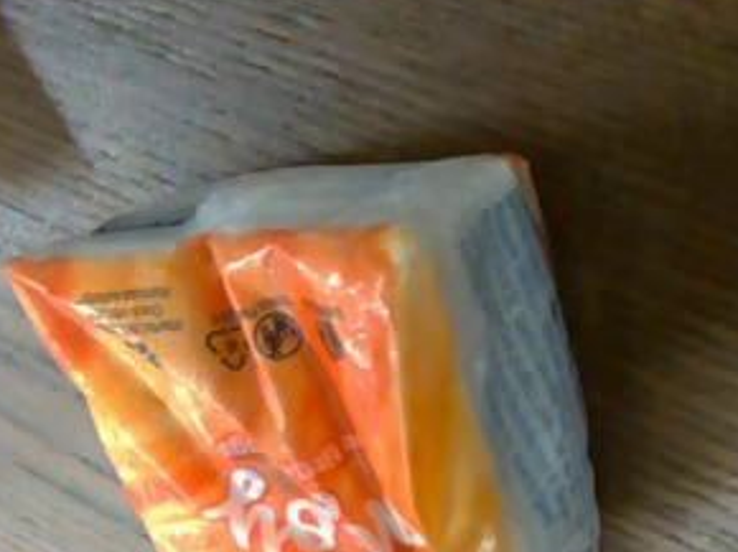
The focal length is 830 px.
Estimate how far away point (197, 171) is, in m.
0.101
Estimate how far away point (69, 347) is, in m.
0.088
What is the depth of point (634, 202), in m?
0.082
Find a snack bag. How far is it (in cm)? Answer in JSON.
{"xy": [301, 326], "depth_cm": 7.8}
